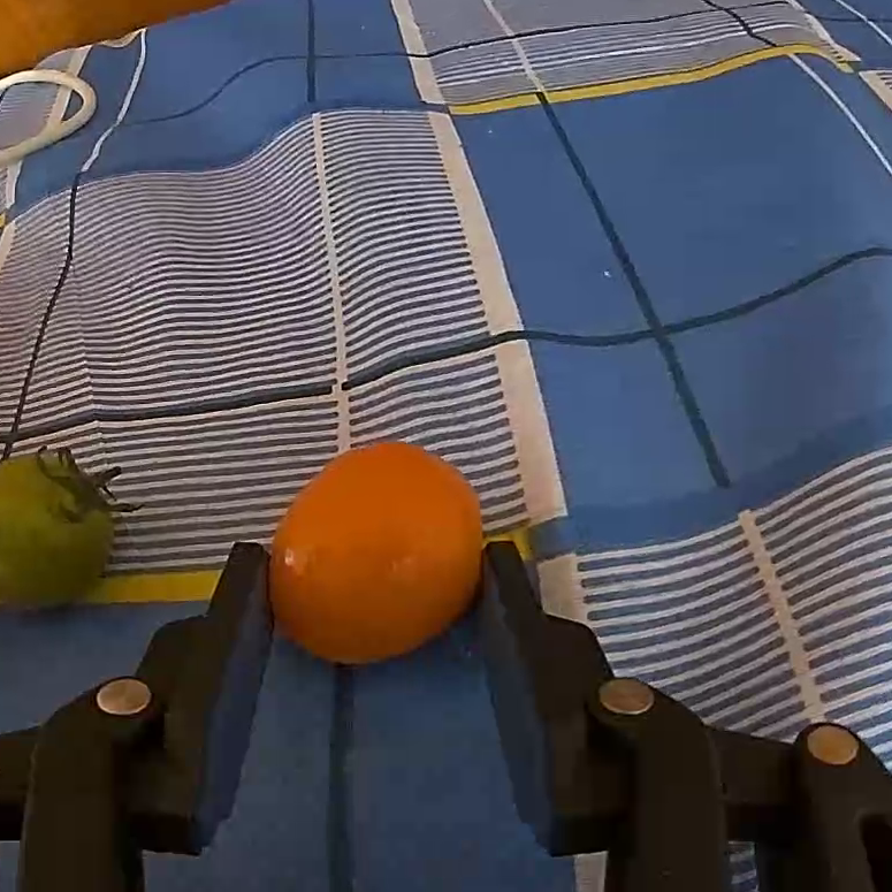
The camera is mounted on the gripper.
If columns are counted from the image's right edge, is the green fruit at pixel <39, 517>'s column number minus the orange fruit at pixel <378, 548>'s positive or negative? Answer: positive
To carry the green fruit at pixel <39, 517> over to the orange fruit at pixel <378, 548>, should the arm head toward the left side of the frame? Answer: no
